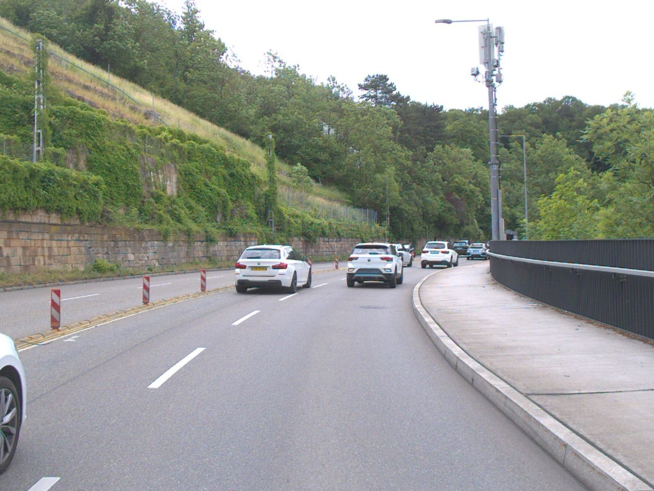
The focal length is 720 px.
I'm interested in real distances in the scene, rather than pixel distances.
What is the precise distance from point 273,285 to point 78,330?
9.35 m

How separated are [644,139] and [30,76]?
26899 mm

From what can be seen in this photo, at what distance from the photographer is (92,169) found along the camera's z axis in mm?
33484

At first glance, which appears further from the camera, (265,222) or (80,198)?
(265,222)

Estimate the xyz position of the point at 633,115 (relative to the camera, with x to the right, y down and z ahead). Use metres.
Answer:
(6.33, -2.57, 15.28)

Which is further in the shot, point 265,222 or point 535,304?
point 265,222

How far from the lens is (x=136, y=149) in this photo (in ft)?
123

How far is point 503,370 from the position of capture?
26.2 feet

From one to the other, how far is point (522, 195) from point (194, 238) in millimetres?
47411

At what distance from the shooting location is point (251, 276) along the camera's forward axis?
70.1 ft

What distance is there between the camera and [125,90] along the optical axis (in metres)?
55.6

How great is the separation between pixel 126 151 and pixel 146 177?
2.23 m

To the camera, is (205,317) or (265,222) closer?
(205,317)

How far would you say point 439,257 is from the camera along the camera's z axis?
146 ft

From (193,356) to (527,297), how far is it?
9.71 metres

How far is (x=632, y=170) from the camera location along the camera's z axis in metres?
15.3

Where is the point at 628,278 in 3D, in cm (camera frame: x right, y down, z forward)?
(442, 46, 1082)

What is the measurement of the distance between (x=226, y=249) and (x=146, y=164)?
25.9ft

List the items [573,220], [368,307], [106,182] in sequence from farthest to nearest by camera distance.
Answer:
[106,182] > [573,220] > [368,307]

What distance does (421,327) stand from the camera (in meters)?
13.7

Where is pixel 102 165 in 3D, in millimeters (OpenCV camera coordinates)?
(-10617, -3617, 33821)

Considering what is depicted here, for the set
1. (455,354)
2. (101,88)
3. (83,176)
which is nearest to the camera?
(455,354)

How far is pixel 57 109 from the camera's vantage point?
105 ft
